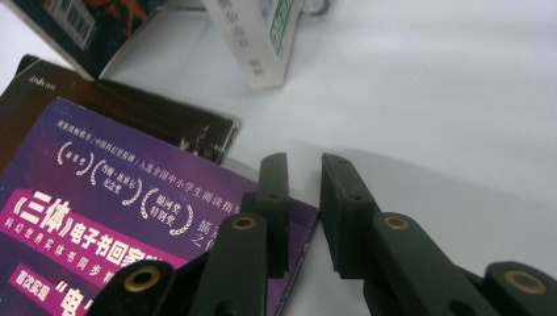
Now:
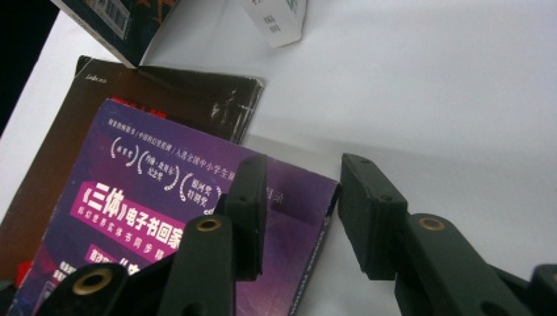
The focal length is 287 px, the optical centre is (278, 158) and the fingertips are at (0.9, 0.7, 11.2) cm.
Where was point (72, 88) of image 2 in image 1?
[11, 89]
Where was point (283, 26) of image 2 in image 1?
[266, 71]
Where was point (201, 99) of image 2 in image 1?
[170, 127]
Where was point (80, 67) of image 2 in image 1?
[24, 66]
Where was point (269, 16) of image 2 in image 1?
[255, 60]
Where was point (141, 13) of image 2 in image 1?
[108, 23]
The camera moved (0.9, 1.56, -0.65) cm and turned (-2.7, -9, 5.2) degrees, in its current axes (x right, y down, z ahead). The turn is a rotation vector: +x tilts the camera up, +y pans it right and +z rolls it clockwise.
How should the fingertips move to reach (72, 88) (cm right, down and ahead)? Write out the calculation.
Same point in image 1: (11, 89)
Lens distortion: small
Corrected for the turn = (11, 89) rotated by (2.7, 9, -5.2) degrees = (78, 104)
Shift in y = 104 - 88 = 16 px
Pixels from centre = 104 - 158 = -54 px
Depth = (focal length * move down - pixels from centre * move ahead) / shift = (287 * 1.56 - (-54) * (-0.65)) / 16 = (447.72 - 35.1) / 16 = 412.62 / 16 = 25.8 cm
Right of the camera: about -18.7 cm
Down from the camera: about -6.4 cm
Offset = (right, down, depth) - fingertips = (-18.7, -6.4, 25.8) - (0.9, 0.7, 11.2) = (-19.6, -7.1, 14.6) cm
Is that point where the fingertips would close? no
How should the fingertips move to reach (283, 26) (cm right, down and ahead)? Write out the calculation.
Same point in image 1: (266, 71)
Lens distortion: small
Corrected for the turn = (266, 71) rotated by (2.7, 9, -5.2) degrees = (303, 55)
Shift in y = 55 - 26 = 29 px
Pixels from centre = 55 - 158 = -103 px
Depth = (focal length * move down - pixels from centre * move ahead) / shift = (287 * 1.56 - (-103) * (-0.65)) / 29 = (447.72 - 66.95) / 29 = 380.77 / 29 = 13.1 cm
Right of the camera = (x - centre x) * depth / focal length = (283 - 278) * 13.1 / 287 = 0.2 cm
Down from the camera = (y - centre y) * depth / focal length = (26 - 158) * 13.1 / 287 = -6.0 cm
Offset = (right, down, depth) - fingertips = (0.2, -6.0, 13.1) - (0.9, 0.7, 11.2) = (-0.7, -6.7, 1.9) cm
Is that point where the fingertips would close? no
